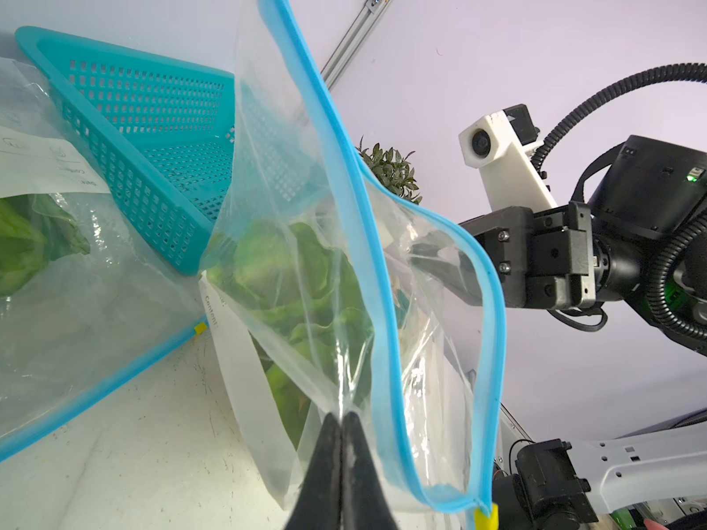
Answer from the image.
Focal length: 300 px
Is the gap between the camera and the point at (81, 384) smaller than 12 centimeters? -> No
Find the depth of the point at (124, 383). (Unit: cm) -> 24.1 centimeters
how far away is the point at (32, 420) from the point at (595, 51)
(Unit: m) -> 0.850 meters
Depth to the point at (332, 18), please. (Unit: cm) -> 58.7 centimeters
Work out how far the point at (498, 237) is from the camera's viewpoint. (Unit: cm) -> 19.4 centimeters
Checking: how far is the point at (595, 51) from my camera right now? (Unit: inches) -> 20.7 inches
